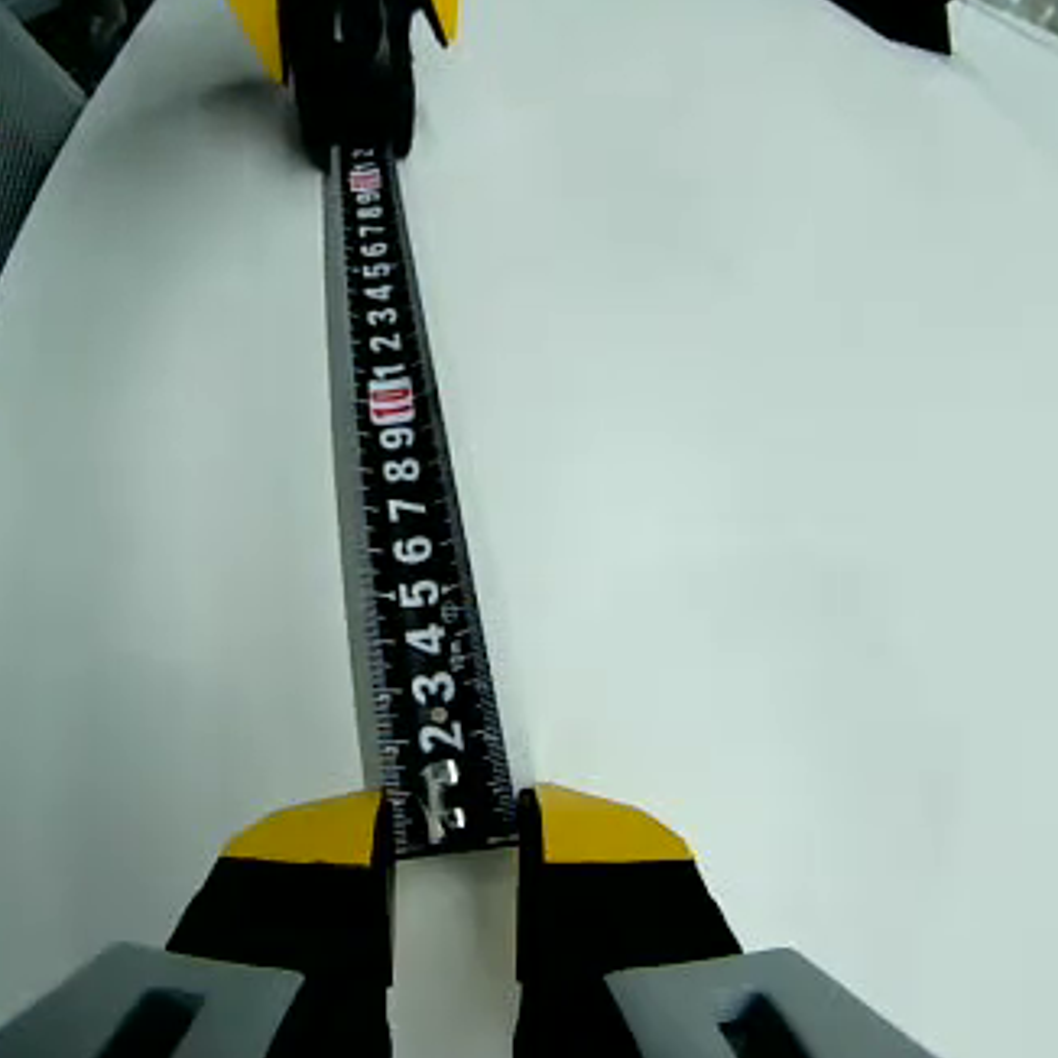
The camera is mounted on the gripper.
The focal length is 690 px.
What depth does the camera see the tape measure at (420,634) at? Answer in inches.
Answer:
5.4
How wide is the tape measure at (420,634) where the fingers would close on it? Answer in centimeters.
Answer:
2.3
